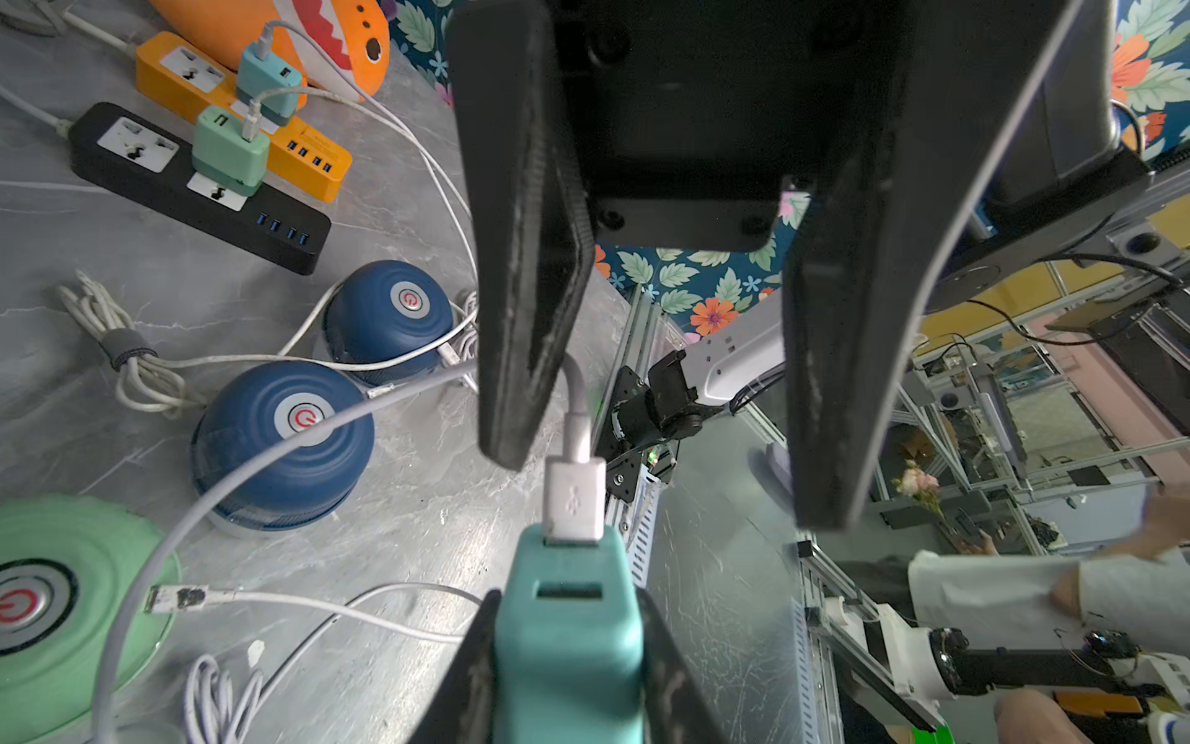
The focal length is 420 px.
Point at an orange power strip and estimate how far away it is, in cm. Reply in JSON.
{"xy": [183, 79], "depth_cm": 35.6}
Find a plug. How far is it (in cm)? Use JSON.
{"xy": [229, 159], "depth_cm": 31.6}
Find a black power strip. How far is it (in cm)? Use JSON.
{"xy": [126, 156], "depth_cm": 29.8}
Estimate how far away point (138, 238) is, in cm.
31.0
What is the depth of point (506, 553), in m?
0.40
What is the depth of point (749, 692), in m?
0.54
